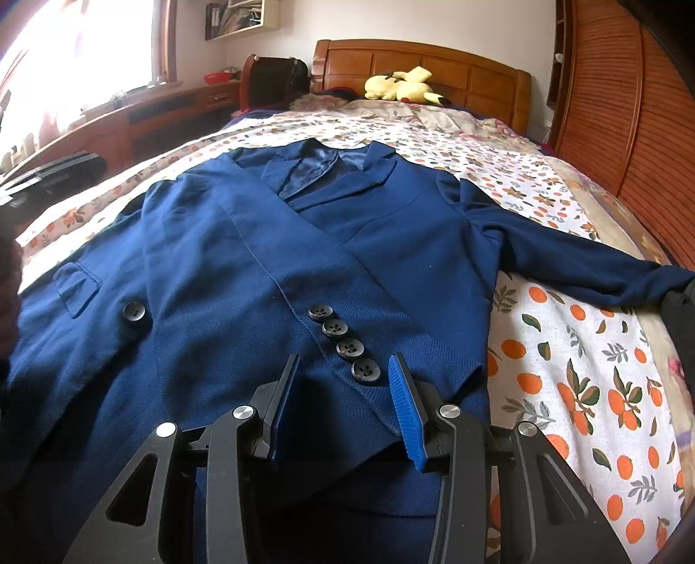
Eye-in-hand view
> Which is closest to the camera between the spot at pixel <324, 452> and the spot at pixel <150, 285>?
The spot at pixel <324, 452>, I think.
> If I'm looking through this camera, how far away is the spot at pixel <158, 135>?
Approximately 95 cm.
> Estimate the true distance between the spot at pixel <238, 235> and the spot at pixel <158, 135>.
approx 142 cm
